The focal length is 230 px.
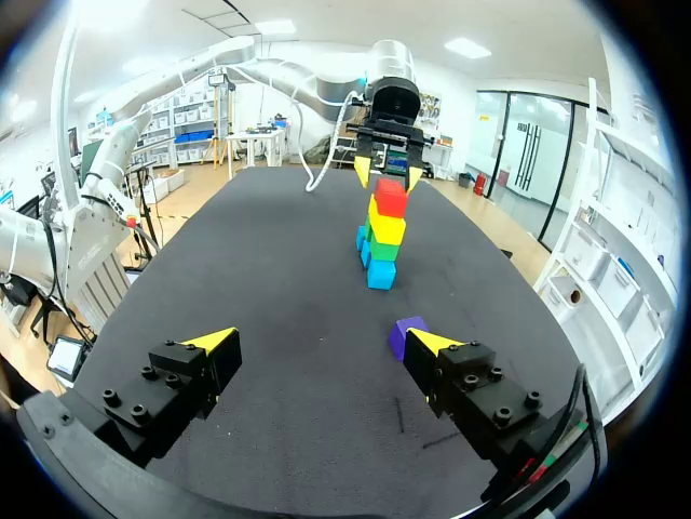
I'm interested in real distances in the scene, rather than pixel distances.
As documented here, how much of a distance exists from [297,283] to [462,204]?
3.686 meters

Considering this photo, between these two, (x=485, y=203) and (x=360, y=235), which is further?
(x=485, y=203)

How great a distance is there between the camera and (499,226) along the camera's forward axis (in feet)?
8.770

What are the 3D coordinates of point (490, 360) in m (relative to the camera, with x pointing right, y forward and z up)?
(0.056, 0.059, -0.038)

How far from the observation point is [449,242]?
1.365ft

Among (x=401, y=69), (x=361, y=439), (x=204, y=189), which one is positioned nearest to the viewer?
(x=361, y=439)

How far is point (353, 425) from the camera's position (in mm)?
146

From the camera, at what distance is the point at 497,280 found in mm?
322

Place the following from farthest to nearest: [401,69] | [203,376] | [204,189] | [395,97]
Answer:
[204,189], [401,69], [395,97], [203,376]

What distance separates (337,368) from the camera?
0.194 m

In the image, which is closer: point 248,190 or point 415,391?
point 415,391

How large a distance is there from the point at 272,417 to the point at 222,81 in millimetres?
4597

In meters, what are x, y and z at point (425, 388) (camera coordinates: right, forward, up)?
(0.039, 0.075, -0.056)

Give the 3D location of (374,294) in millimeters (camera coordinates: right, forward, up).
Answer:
(55, 281, -54)

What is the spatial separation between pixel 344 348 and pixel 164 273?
26.9 cm

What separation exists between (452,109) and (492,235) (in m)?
3.193

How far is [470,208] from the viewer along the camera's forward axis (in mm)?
3100

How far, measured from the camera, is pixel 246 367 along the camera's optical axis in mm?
183

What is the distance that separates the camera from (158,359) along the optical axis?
2.17 inches

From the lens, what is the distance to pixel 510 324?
238 mm

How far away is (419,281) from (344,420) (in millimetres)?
219

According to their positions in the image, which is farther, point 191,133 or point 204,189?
point 191,133

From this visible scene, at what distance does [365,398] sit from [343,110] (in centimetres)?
44.8
